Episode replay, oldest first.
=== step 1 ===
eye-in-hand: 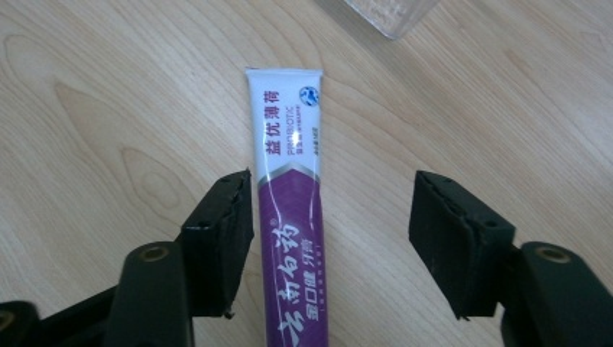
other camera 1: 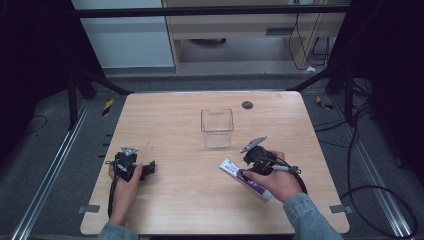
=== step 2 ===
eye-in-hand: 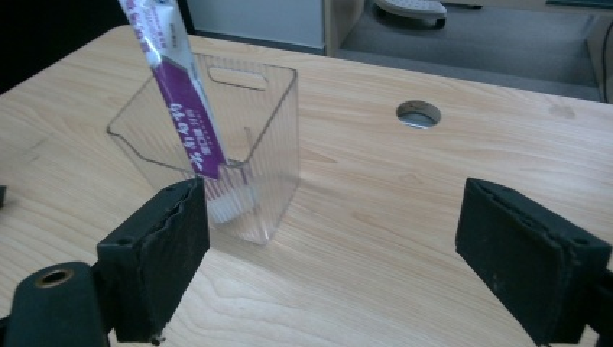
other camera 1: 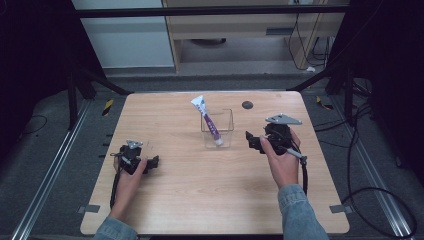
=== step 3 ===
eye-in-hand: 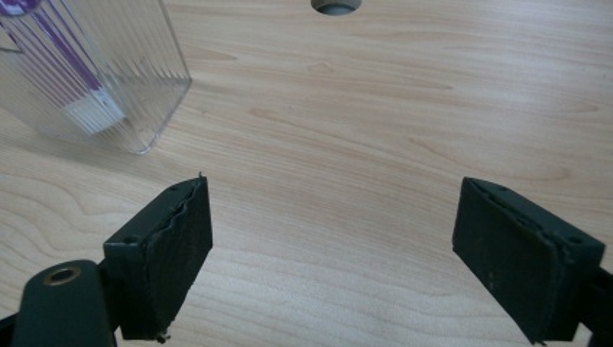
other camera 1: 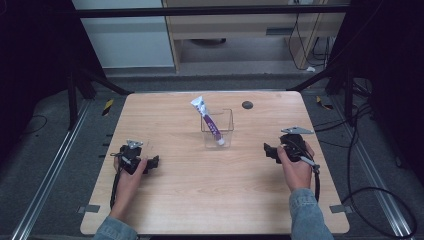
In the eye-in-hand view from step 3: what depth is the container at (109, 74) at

Depth: 18 cm.

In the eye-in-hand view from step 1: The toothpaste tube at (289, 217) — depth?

16 cm, roughly.

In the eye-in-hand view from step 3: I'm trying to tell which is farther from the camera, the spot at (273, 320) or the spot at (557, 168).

It would be the spot at (557, 168).

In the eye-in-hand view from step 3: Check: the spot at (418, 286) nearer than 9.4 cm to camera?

no

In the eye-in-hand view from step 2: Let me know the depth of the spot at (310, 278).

About 24 cm from the camera.

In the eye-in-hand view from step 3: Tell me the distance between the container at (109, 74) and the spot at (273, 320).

Best guess: 16 cm.

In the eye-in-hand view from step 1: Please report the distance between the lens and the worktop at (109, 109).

18 cm or so.

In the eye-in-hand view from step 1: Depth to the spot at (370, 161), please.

Approximately 19 cm.

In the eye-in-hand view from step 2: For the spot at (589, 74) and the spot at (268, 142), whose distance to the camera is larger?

the spot at (589, 74)

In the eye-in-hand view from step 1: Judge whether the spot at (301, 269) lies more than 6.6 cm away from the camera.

yes

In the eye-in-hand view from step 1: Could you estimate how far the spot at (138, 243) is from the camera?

Depth: 17 cm.

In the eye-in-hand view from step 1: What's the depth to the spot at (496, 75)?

21 cm.

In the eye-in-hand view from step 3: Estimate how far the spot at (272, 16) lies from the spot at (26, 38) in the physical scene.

20 cm or so.

